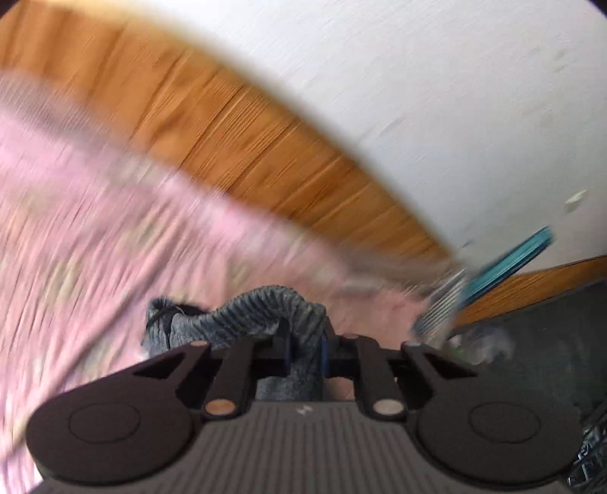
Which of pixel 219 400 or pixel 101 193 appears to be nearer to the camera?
pixel 219 400

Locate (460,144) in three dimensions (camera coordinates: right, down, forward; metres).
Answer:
(0.282, -0.206, 0.427)

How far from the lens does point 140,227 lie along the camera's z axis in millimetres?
351

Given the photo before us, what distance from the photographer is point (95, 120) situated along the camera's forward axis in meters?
0.269

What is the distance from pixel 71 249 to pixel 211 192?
24.6 cm

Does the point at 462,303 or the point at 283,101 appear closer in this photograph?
the point at 283,101

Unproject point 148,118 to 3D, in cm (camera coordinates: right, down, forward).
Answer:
(-21.5, -19.1, 31.1)

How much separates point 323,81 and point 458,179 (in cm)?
35.1

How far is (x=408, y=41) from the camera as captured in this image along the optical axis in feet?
0.896

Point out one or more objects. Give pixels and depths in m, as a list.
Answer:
- wooden headboard (246, 133): 0.368 m
- teal pole (512, 258): 0.778 m
- pink bear-print quilt (95, 228): 0.294 m

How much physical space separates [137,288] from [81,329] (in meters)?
0.094

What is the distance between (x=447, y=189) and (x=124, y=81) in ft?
1.978

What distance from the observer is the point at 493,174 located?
0.494 meters

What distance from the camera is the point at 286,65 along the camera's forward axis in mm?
297

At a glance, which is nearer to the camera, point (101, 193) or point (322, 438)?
point (322, 438)

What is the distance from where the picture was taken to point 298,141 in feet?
1.290

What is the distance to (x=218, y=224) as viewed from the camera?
1.442 ft

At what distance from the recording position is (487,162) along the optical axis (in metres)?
0.467
